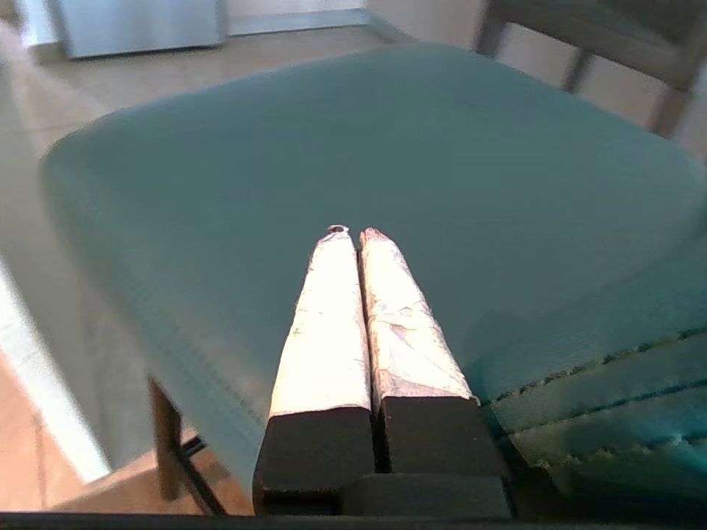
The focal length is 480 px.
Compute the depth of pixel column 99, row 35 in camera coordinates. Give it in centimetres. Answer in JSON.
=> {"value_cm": 180}
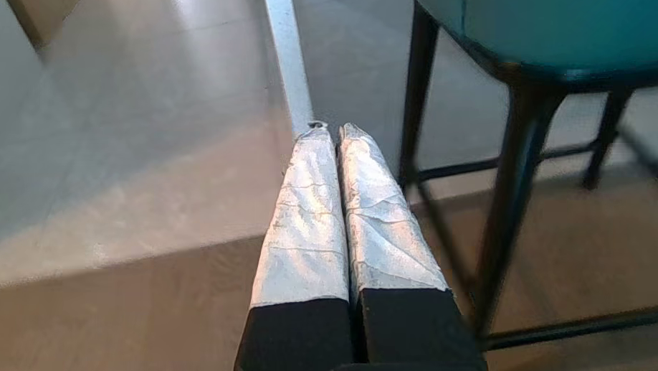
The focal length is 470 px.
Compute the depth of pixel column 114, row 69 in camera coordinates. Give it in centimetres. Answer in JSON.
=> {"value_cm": 173}
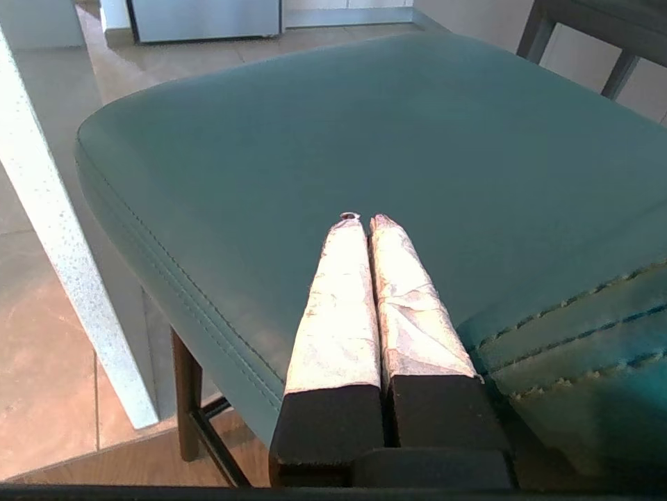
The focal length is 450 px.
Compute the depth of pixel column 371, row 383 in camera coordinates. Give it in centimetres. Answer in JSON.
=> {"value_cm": 8}
